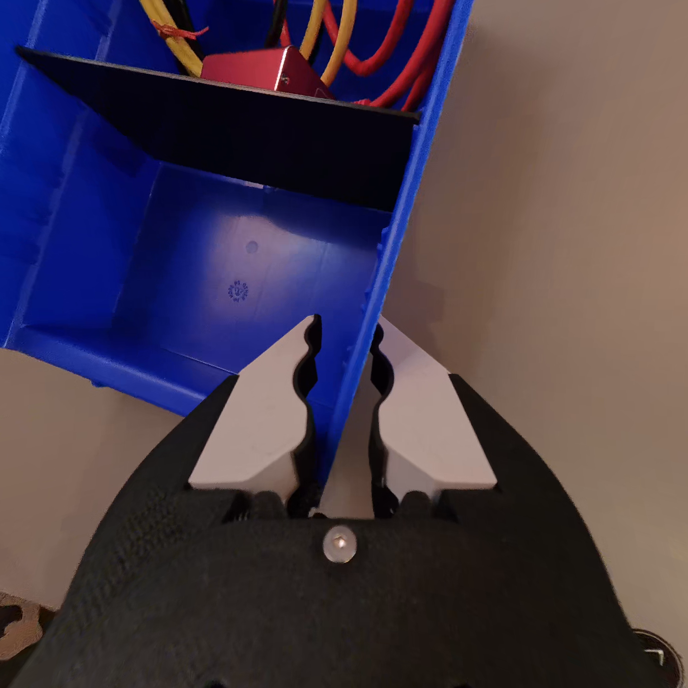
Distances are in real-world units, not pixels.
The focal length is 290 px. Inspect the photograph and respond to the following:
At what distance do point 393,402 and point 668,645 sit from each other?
212 millimetres

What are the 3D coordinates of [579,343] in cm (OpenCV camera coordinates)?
(13.2, 0.0, 16.2)

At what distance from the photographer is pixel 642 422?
0.508ft

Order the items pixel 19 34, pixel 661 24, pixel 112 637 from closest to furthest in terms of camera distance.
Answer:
1. pixel 112 637
2. pixel 19 34
3. pixel 661 24

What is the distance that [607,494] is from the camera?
0.511ft

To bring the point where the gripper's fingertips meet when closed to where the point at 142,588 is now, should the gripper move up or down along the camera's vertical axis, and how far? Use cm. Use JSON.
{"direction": "down", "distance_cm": 5.2}

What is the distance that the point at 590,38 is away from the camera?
16.9cm

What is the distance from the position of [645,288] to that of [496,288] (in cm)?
7.5

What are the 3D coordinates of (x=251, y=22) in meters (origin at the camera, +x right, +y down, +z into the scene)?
(-0.065, -0.225, 0.202)

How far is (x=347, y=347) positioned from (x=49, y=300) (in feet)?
0.611

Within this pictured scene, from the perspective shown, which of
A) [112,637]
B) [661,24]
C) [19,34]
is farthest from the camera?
[661,24]

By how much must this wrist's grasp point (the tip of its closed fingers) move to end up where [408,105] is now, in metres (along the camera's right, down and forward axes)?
(0.033, -0.108, -0.004)

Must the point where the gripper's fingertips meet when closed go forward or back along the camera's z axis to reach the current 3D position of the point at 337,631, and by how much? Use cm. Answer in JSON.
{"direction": "back", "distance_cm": 11.2}

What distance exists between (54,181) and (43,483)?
0.220 metres

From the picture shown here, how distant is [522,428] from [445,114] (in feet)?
0.651

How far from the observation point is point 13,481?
0.751 feet

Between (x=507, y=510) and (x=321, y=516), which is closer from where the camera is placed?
(x=507, y=510)

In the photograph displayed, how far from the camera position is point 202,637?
0.130 feet

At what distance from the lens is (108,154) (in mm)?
184

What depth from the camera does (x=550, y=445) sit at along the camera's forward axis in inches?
6.40

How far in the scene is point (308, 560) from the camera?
0.155 feet

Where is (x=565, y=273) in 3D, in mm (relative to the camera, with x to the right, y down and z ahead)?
(127, -41, 165)

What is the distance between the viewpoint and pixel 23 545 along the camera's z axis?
224mm

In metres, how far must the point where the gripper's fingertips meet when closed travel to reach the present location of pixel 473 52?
0.189

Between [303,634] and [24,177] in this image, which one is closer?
[303,634]

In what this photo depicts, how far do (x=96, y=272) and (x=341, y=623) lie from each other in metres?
0.246
